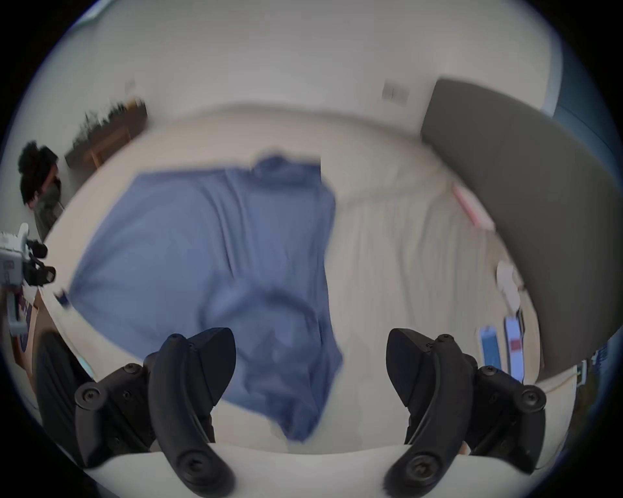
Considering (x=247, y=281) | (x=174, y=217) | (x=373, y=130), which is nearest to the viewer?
(x=247, y=281)

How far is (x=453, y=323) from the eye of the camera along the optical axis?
0.837ft

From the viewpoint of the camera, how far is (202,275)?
26.3 centimetres

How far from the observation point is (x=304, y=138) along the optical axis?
2.109 feet

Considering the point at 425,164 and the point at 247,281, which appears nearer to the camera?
the point at 247,281

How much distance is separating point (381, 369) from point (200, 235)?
1.239 feet

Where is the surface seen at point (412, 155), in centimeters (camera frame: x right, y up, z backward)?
(49.5, 46.1, -73.6)

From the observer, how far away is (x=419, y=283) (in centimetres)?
30.0

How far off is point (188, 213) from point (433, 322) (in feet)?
1.737

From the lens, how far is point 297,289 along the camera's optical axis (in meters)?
0.272

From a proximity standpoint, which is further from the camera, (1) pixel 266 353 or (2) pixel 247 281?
(2) pixel 247 281

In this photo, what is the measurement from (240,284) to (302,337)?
12.1 cm

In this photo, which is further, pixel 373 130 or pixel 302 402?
pixel 373 130

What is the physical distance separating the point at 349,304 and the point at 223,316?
0.612ft

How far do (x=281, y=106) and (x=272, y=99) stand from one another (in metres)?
0.080

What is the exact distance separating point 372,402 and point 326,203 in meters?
0.377

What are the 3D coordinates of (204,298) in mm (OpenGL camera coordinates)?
(-162, -74, -242)

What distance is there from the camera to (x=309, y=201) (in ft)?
1.290

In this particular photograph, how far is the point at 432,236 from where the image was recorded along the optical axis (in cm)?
38.4

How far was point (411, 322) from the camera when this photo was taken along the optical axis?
25.6 centimetres

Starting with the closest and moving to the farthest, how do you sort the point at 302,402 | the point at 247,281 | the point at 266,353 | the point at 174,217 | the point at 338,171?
the point at 302,402, the point at 266,353, the point at 247,281, the point at 174,217, the point at 338,171

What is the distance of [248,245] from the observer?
1.012 ft

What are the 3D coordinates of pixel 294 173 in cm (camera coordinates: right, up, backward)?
(-4.2, 18.2, -41.9)
